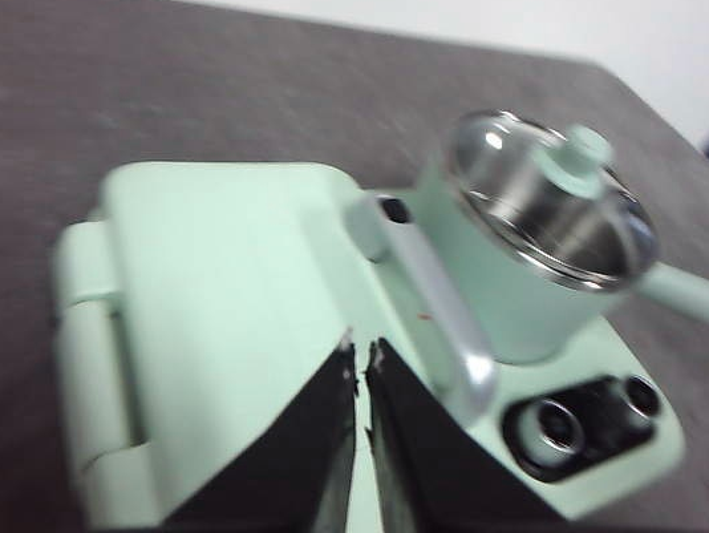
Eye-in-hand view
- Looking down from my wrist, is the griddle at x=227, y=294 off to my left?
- Yes.
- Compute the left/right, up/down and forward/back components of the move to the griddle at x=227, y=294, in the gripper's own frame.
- Left 7.0 centimetres, then down 7.5 centimetres, then forward 17.0 centimetres.
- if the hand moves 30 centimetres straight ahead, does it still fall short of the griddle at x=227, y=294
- No.
